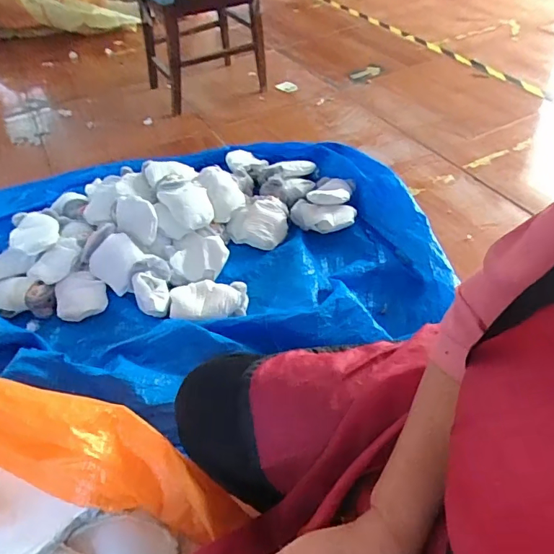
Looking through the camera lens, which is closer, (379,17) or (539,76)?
(539,76)

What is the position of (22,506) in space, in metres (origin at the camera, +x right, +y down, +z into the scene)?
(-0.305, 0.274, 0.540)

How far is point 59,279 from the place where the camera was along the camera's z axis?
3.571 feet

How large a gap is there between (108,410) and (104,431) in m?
0.026

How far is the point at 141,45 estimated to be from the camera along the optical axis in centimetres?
191.5

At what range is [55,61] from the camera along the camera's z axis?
80.39 inches

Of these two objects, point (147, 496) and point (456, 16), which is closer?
point (147, 496)

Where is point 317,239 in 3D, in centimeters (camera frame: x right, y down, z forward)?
(11.1, -10.1, 122.5)

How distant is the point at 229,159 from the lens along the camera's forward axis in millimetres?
1420

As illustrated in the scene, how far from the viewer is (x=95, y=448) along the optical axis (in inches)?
21.01

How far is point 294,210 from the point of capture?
126.7 centimetres

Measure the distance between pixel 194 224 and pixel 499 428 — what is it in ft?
3.330

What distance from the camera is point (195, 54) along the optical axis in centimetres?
198.5

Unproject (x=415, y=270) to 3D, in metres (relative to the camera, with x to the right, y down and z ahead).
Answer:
(0.342, -0.017, 1.112)

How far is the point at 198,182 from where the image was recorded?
1.210m

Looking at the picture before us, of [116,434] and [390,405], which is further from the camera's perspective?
[116,434]

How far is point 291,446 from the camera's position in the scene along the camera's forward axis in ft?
1.523

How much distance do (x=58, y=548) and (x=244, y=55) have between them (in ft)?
5.749

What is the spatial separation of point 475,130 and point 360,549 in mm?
1611

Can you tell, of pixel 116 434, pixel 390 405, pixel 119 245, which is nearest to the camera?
pixel 390 405

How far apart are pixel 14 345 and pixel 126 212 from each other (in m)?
0.394

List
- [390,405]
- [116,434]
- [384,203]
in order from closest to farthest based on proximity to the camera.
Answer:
[390,405], [116,434], [384,203]

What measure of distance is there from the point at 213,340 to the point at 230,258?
29.1 centimetres
